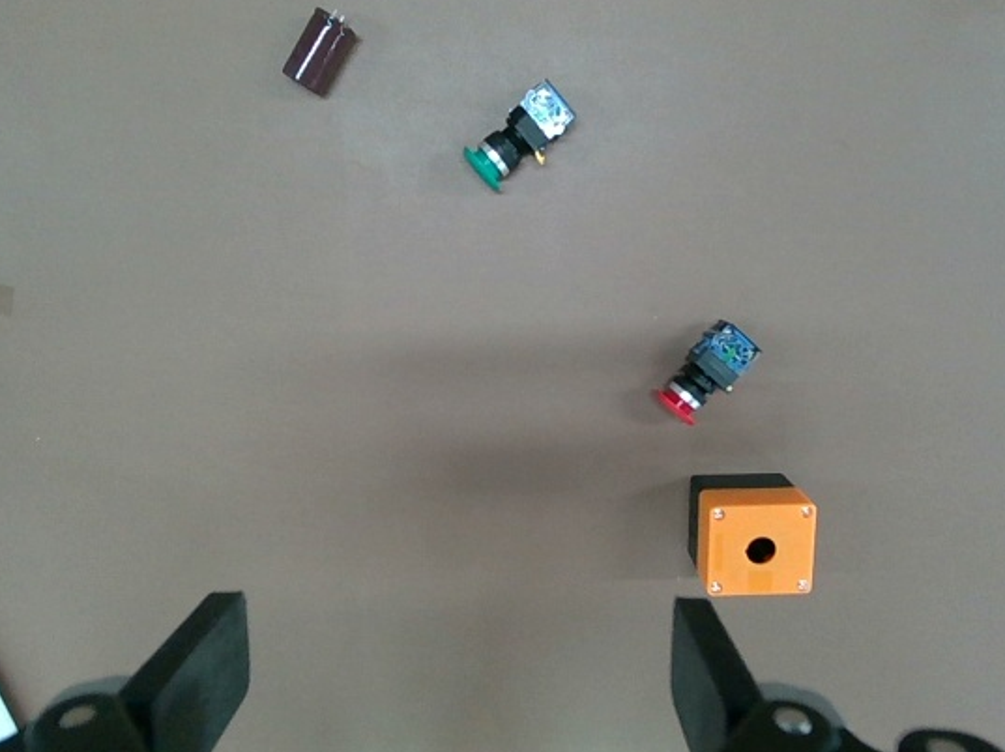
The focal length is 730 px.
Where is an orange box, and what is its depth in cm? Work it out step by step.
Location: (753, 524)
Opposite edges: (753, 474), (753, 593)
Span in pixels = 593 - 474 = 119 px
Physical span ≈ 8.9 cm
Depth = focal length * physical span / span in pixels = 730 * 8.9 / 119 = 54.6 cm
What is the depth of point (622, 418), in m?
0.570
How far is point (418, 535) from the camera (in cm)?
59.2
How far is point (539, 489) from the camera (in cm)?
58.3
